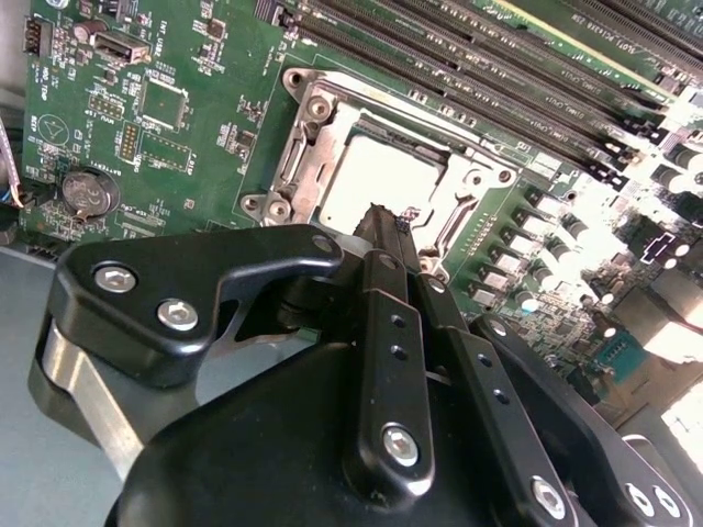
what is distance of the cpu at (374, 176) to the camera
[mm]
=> 177
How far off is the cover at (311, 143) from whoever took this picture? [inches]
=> 6.9
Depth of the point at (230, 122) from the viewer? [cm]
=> 17.4
